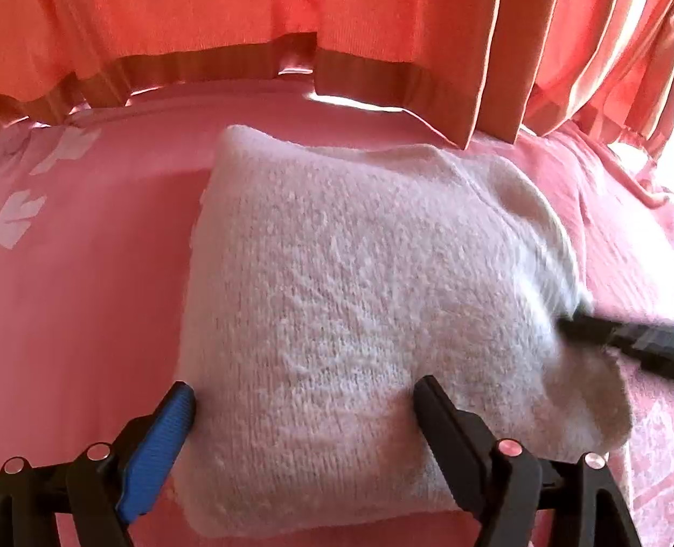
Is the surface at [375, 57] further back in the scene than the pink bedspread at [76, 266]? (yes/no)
yes

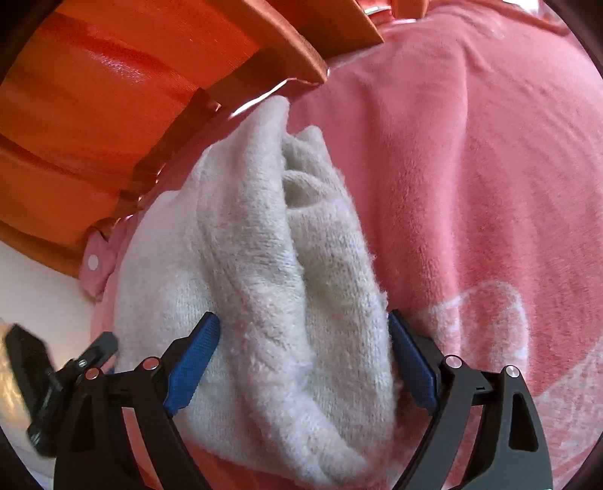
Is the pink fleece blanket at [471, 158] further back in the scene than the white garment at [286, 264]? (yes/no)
yes

